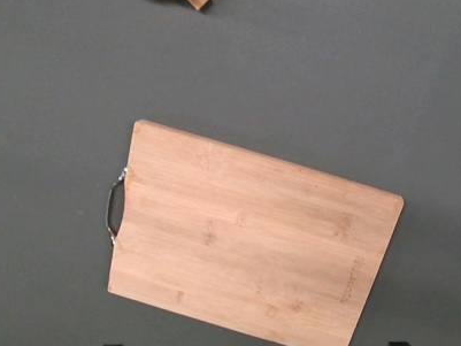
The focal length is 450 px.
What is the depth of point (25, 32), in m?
0.514
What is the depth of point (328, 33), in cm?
48.9
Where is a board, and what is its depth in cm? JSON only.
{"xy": [250, 239], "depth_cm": 55.7}
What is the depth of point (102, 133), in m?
0.543
